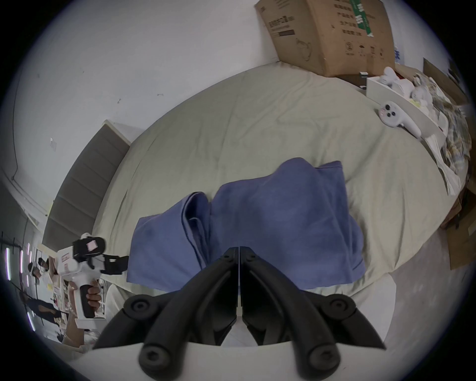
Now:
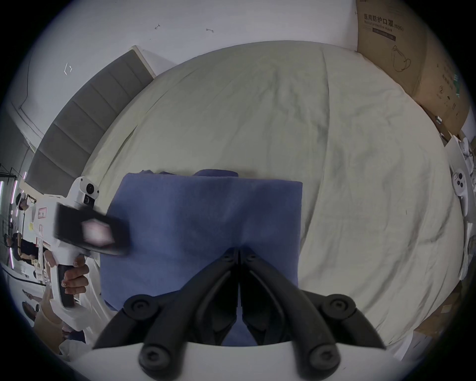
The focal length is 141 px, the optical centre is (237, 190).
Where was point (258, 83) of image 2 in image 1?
[191, 140]
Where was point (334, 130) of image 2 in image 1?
[226, 155]
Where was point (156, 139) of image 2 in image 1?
[141, 195]
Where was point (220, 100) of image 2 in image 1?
[171, 160]
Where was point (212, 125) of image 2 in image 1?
[168, 179]
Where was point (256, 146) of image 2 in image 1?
[186, 184]
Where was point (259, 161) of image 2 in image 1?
[188, 191]
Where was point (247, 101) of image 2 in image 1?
[184, 157]
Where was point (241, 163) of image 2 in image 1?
[180, 195]
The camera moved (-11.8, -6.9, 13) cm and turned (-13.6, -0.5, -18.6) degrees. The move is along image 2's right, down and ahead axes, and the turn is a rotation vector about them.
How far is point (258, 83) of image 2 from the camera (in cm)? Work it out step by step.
In image 1: (191, 140)
Lens distortion: too large to triangulate
Depth ~ 24.1 cm
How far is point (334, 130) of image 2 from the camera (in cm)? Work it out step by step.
In image 1: (226, 155)
Lens distortion: too large to triangulate
Depth ~ 15.2 cm
